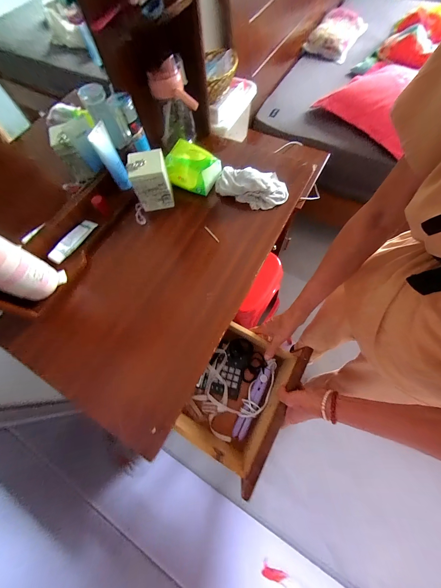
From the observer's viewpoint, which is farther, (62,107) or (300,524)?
(300,524)

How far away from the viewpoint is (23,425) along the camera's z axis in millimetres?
637

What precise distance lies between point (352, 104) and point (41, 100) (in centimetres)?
214.5

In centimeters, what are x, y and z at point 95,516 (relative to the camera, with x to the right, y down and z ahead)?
(-30.1, 53.5, 51.6)

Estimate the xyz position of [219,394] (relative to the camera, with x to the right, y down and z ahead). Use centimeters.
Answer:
(-0.3, 24.1, 51.7)

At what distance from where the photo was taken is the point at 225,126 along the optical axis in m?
0.720

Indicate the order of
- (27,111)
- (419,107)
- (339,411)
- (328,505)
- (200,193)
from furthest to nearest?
(27,111) → (328,505) → (200,193) → (339,411) → (419,107)

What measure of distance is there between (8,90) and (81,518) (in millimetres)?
2765

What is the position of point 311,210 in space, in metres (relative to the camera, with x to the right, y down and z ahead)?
(0.558, -0.513, 1.320)

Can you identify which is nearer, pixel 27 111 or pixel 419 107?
pixel 419 107

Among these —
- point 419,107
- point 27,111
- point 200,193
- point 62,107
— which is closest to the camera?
point 419,107

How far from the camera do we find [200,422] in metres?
0.509

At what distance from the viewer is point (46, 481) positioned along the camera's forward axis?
534 mm

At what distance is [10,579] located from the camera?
1.145ft

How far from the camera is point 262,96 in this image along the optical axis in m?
1.147

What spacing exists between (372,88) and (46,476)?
1.751 m

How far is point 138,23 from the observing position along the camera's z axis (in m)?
0.421

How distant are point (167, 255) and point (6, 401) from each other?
29.25 inches

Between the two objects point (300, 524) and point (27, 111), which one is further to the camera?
point (27, 111)

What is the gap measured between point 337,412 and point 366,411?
38mm

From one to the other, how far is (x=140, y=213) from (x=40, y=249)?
0.245m

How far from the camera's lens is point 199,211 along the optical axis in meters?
0.580

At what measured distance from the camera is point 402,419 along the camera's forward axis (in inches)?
11.23
